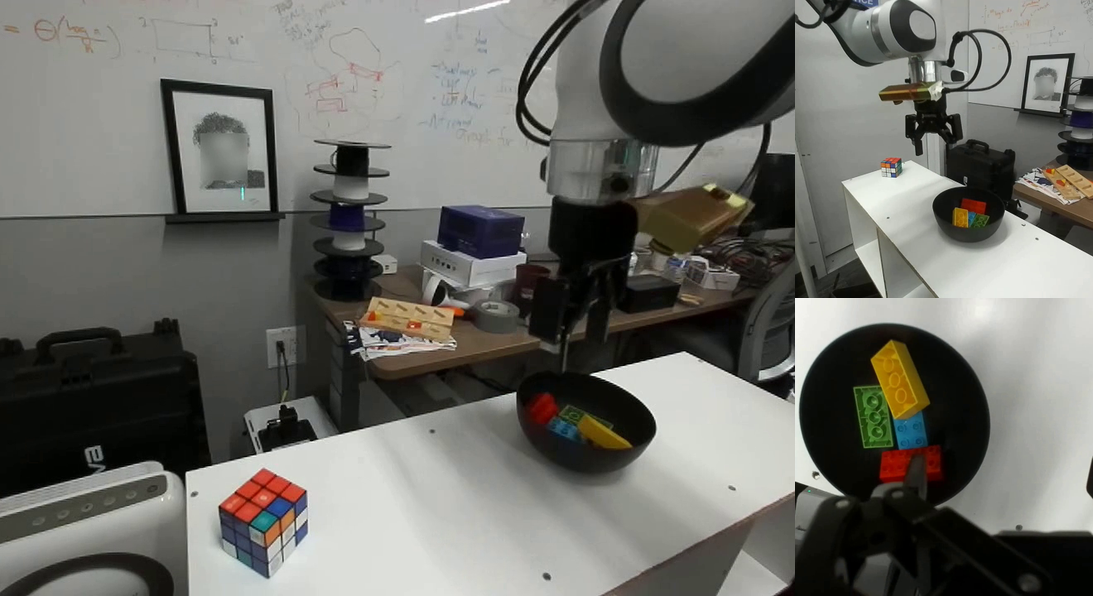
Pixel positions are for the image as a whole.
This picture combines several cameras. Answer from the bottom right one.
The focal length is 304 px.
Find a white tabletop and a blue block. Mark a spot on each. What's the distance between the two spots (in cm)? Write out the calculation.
White tabletop: pixel (1041, 401), depth ≈ 31.3 cm
Blue block: pixel (910, 433), depth ≈ 31.1 cm
Gap in the image plane ≈ 13.8 cm
Depth gap = 31.3 − 31.1 = 0.2 cm
Total distance = √(gap in the image plane² + depth gap²) = √(13.8² + 0.2²) = 13.8 cm
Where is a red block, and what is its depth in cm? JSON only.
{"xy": [893, 464], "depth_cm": 29.1}
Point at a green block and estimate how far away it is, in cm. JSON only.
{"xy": [874, 417], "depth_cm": 31.1}
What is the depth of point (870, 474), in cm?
32.2
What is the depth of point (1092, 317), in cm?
28.4
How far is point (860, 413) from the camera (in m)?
0.305
